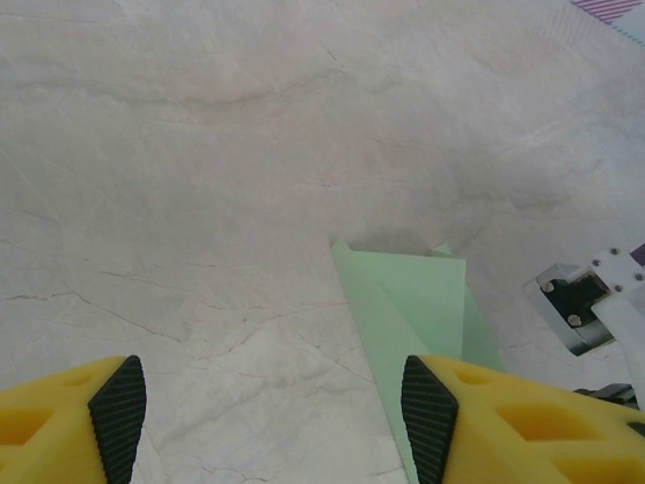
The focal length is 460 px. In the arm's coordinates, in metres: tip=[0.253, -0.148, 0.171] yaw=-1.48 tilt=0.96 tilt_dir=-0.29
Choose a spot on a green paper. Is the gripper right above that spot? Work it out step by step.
Green paper: at (412, 305)
Where the gripper would land: (123, 394)
Gap right in the picture ≈ 0.187 m
Gap up in the picture ≈ 0.056 m
Picture right, in the arm's axes = (cos(yaw), sin(yaw)) = (cos(-1.48), sin(-1.48)) = (0.091, -0.996)
Picture up, in the arm's axes = (-sin(yaw), cos(yaw)) = (0.996, 0.091)
Move = gap right · picture right + gap up · picture up = 0.187 · (0.091, -0.996) + 0.056 · (0.996, 0.091) = (0.073, -0.181) m
Goal = tip + move = (0.253, -0.148) + (0.073, -0.181) = (0.326, -0.329) m
Length of the move = √(0.073² + (-0.181)²) = 0.195 m
Lined up (within 0.02 m)? 0.195 ≥ 0.02, so no
